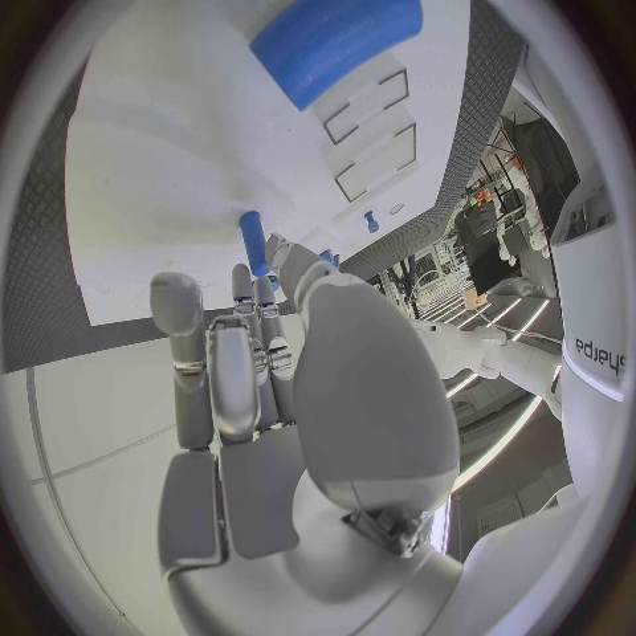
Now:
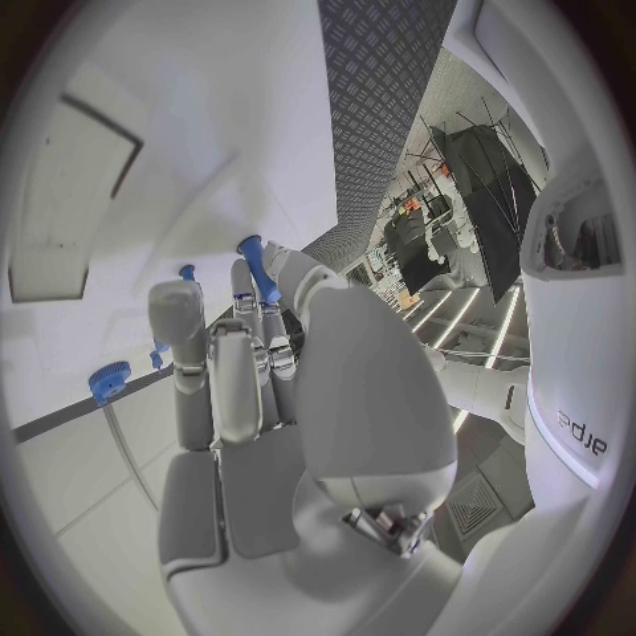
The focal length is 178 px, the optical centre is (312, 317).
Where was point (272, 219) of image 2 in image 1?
[410, 194]
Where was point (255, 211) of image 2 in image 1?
[407, 187]
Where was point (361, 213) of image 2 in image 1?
[448, 200]
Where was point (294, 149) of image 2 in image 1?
[433, 162]
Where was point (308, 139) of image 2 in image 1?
[438, 158]
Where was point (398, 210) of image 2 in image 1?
[469, 200]
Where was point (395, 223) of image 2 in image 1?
[466, 214]
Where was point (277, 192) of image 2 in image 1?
[419, 180]
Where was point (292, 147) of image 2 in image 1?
[432, 161]
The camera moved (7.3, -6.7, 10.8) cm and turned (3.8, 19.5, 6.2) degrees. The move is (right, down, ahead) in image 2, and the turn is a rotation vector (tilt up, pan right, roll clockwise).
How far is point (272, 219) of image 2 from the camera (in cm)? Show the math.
Same point in image 1: (410, 194)
Lens distortion: too large to triangulate
Depth ≈ 12.5 cm
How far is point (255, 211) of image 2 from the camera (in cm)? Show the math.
Same point in image 1: (407, 187)
Lens distortion: too large to triangulate
Depth ≈ 10.5 cm
